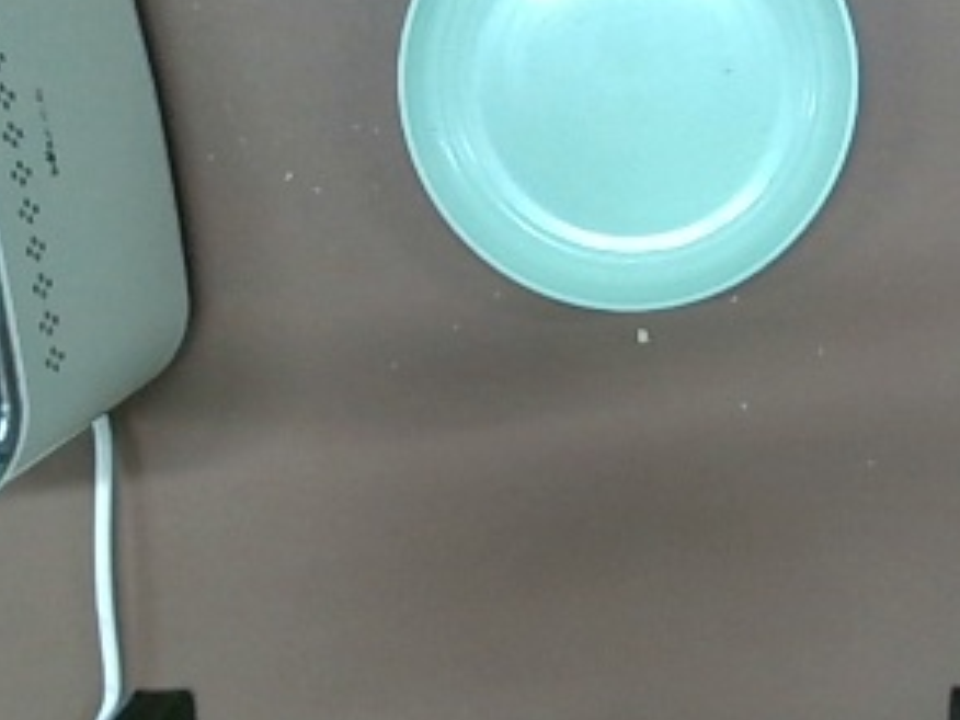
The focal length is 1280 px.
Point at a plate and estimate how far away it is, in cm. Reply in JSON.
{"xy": [629, 57], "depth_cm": 56.6}
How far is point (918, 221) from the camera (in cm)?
58.6
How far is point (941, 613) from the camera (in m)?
0.618
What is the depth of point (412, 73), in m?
0.553
